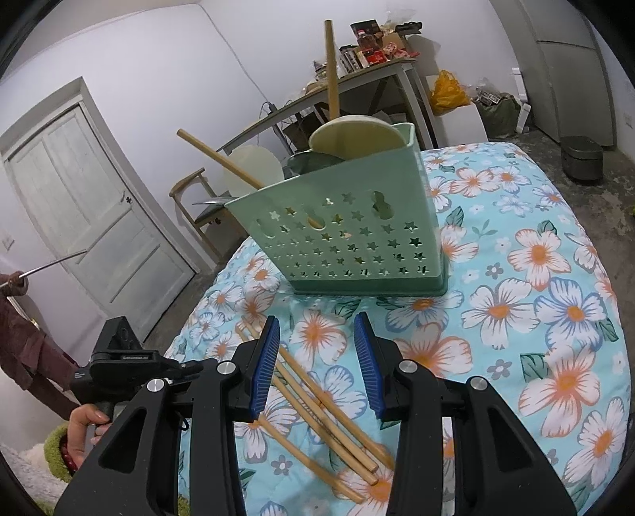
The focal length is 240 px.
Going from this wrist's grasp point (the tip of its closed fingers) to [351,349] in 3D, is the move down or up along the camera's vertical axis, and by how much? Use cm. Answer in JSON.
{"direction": "down", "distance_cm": 3.8}

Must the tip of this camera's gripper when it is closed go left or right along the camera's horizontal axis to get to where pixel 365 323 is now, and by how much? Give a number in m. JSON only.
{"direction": "right", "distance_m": 0.022}

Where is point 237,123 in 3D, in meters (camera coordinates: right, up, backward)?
(-0.743, 1.338, -2.002)

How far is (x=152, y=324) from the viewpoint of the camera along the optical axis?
1.631m

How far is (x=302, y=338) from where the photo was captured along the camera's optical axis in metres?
0.232

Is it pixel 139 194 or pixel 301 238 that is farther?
pixel 139 194

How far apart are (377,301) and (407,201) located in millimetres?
108

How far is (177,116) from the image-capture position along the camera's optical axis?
1.516m

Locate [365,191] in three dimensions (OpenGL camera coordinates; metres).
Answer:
(0.035, 0.049, -0.160)

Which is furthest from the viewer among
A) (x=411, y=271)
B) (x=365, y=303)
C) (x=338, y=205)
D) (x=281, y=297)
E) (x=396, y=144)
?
(x=281, y=297)

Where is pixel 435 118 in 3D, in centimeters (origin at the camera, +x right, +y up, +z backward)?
(83.0, 98.7, -131.3)

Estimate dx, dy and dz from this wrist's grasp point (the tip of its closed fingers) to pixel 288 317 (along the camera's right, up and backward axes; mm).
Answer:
(-30, -24, -135)

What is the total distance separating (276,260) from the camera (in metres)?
0.273

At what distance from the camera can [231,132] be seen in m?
1.952

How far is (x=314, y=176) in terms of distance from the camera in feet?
0.542

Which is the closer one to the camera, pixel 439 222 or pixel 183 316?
pixel 439 222

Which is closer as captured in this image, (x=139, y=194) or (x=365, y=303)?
(x=365, y=303)

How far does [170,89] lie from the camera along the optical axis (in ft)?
4.645

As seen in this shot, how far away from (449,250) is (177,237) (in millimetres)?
1919

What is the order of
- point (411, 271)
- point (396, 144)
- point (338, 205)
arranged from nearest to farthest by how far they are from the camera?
1. point (396, 144)
2. point (338, 205)
3. point (411, 271)

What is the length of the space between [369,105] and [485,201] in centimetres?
182.7

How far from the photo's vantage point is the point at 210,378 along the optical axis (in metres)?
0.069

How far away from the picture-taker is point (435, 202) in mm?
274

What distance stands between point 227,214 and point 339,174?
1501 millimetres

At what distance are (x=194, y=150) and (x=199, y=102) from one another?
51.9 centimetres

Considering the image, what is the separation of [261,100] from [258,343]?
9.391 ft

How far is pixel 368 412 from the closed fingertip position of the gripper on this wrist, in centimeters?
8.6
